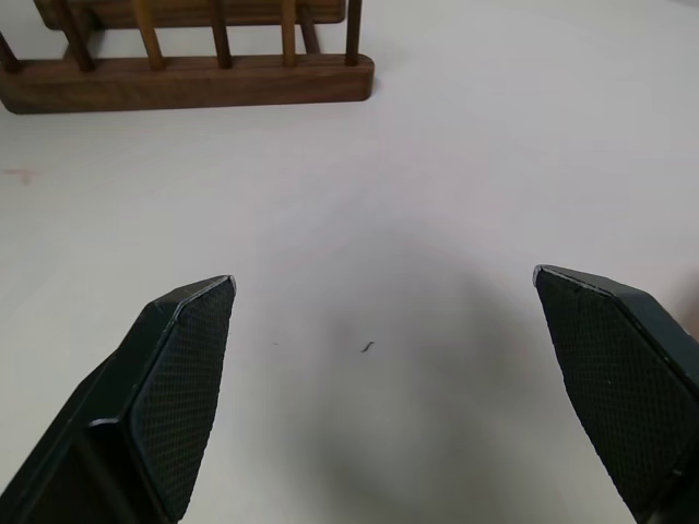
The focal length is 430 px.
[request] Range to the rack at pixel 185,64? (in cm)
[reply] 25
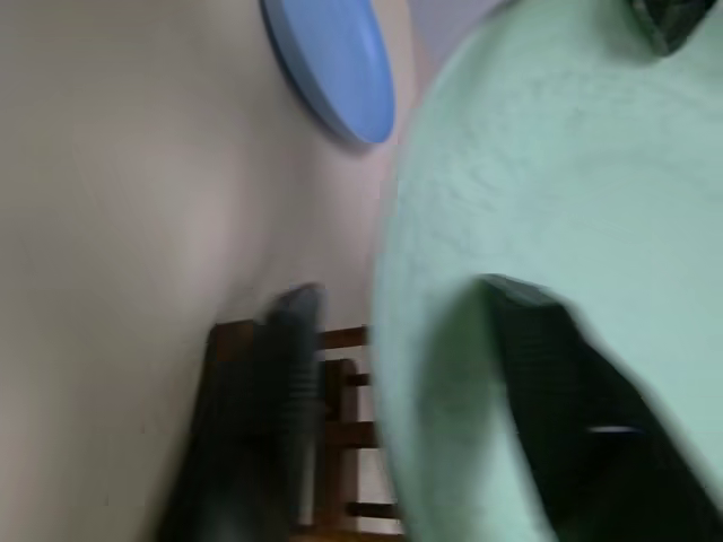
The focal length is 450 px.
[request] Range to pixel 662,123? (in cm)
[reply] 13
